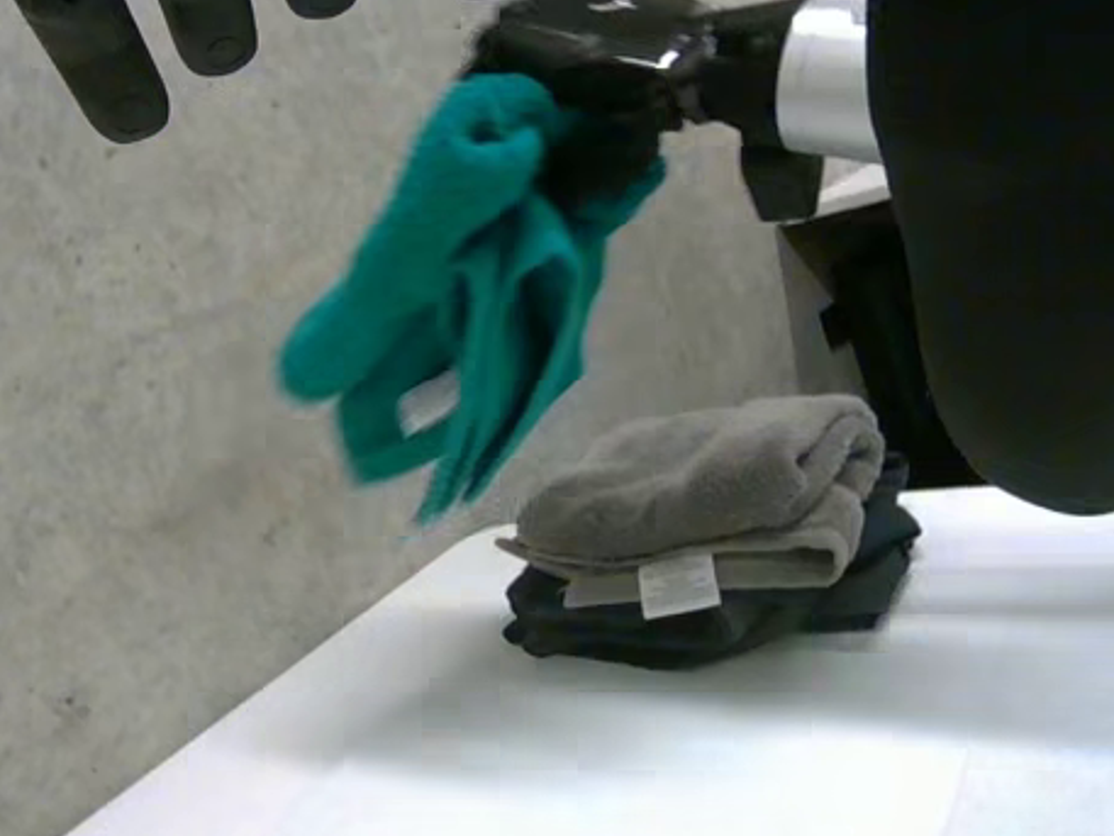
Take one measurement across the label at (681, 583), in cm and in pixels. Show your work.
Physical size ≈ 4.4 cm
Edges: (641, 592), (715, 577)
Apparent size = √((715 − 641)² + (592 − 577)²) = 76 px
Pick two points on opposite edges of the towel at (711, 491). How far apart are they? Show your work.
Physical size ≈ 20.8 cm
Edges: (542, 491), (869, 491)
Apparent size = 869 − 542 = 327 px
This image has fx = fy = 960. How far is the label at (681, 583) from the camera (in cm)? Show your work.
Distance = focal length × physical size / apparent size = 960 × 4.4 / 76 = 55.6 cm
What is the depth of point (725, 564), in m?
0.555
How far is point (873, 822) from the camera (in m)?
0.406
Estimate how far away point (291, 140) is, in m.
0.899
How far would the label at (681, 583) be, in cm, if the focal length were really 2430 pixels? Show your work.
Distance = focal length × physical size / apparent size = 2430 × 4.4 / 76 = 140.7 cm
